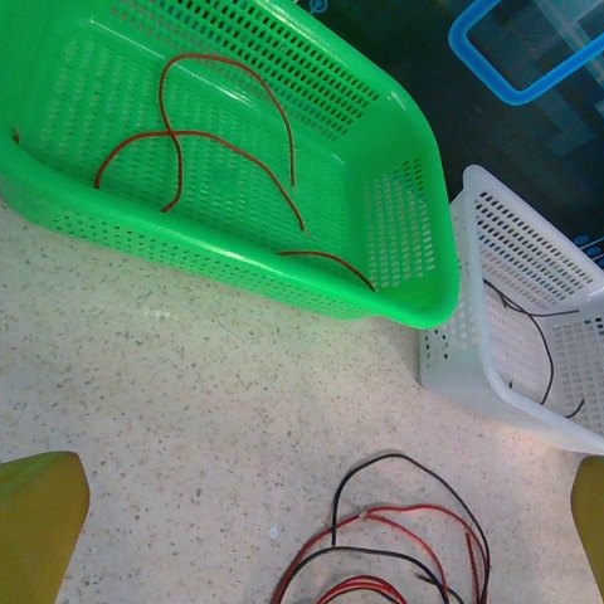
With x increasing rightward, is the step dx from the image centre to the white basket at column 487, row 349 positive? Yes.
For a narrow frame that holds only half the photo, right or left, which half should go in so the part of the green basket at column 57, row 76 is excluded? Right.
